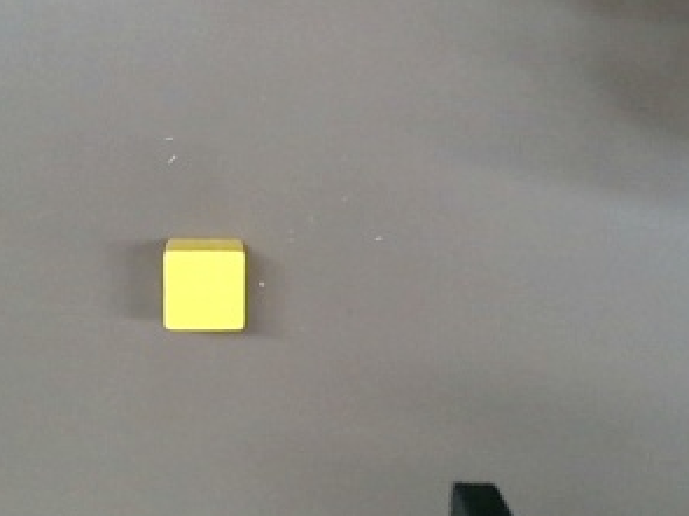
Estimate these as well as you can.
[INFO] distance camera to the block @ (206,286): 55.3 cm
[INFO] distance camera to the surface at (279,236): 60.7 cm
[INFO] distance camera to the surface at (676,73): 62.3 cm
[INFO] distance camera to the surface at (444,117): 60.8 cm
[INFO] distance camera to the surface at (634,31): 61.5 cm
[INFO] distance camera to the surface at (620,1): 61.0 cm
